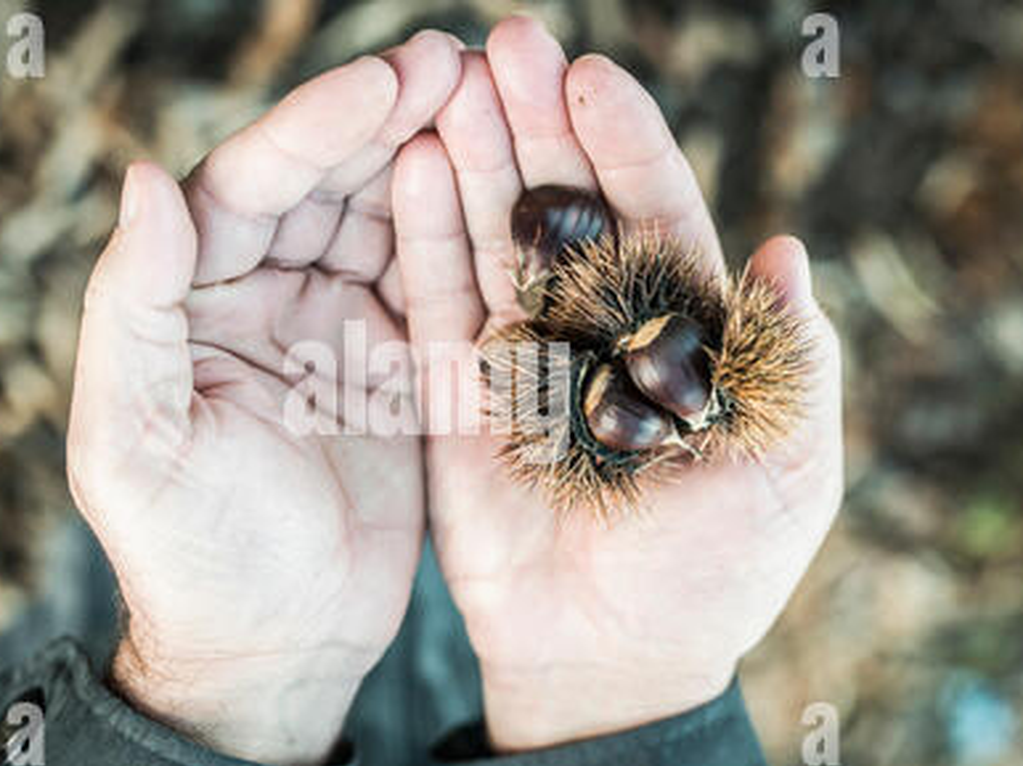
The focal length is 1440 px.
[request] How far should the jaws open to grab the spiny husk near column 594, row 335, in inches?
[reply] 3.2 in.
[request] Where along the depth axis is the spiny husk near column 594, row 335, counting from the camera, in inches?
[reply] 14.4 in.
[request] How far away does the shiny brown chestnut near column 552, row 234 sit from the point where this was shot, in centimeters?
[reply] 36.7 cm.
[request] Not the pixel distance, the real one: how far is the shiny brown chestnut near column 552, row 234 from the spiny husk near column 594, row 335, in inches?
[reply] 1.1 in.
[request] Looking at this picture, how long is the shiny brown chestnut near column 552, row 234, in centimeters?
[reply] 3.3 cm.
